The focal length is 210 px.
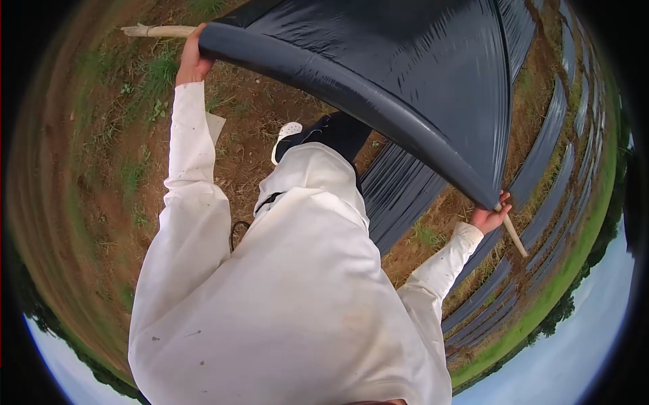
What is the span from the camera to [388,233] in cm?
145.9

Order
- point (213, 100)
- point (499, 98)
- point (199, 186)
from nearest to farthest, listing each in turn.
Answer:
point (199, 186) → point (499, 98) → point (213, 100)

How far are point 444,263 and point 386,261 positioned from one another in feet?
4.759

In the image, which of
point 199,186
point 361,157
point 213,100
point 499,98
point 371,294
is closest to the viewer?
point 371,294

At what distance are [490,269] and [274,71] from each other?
10.671 ft

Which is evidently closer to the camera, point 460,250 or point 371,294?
point 371,294

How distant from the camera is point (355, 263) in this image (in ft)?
0.963

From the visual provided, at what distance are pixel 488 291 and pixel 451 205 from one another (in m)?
2.086

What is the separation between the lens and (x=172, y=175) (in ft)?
0.885

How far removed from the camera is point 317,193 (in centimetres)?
38.5

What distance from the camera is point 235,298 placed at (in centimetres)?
16.1

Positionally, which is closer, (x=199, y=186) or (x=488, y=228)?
(x=199, y=186)

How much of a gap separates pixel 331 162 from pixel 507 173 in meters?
2.025

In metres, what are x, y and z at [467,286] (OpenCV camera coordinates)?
(1.847, 1.046, 2.045)

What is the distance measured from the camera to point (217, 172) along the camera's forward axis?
1192mm

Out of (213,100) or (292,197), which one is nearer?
(292,197)

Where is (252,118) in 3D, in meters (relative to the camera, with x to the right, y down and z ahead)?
(-0.414, -0.507, 1.087)

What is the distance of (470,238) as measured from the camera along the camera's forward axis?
438 millimetres

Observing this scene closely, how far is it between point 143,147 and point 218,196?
1.502 meters

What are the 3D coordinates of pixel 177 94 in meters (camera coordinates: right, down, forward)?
(-0.260, -0.197, 0.263)

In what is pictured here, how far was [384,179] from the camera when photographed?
1321 millimetres

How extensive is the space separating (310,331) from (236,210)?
1.451 metres

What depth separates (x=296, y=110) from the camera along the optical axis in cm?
116.7
